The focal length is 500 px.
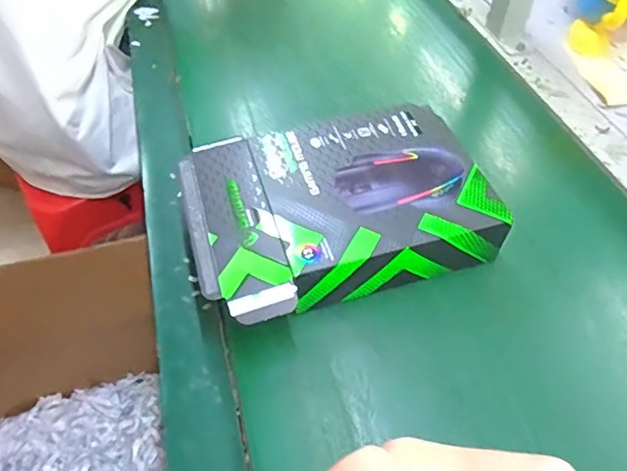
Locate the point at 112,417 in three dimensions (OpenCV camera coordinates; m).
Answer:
(-0.377, 0.341, 0.944)

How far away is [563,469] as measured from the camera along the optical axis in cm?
14.9

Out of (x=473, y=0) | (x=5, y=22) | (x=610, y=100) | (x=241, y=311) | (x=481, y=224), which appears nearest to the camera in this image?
(x=241, y=311)

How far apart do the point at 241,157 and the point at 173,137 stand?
12.6 cm

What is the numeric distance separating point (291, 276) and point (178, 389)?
4.54 inches

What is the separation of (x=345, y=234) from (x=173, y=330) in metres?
0.154

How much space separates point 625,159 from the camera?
51.2 cm

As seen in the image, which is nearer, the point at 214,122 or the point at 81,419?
the point at 214,122

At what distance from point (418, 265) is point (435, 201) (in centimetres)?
5.4

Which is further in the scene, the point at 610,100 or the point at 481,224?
the point at 610,100

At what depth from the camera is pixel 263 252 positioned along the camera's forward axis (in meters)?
0.381

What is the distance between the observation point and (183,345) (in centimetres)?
38.6

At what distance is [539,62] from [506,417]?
1.486 feet

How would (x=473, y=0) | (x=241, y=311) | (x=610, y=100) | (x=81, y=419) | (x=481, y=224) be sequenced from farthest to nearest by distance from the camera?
(x=81, y=419) > (x=473, y=0) > (x=610, y=100) > (x=481, y=224) > (x=241, y=311)

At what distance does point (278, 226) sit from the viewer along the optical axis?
39.4cm

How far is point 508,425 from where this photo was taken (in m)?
0.356

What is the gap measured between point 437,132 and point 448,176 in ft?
0.193

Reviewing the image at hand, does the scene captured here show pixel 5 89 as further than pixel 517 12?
Yes

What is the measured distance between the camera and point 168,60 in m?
0.636

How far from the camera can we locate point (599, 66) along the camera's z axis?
610 millimetres

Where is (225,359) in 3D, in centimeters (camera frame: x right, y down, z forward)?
(-6.7, 9.4, 38.3)

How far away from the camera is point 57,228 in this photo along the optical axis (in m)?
0.854

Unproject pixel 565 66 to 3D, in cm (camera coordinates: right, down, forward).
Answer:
(30.9, -20.8, 61.5)
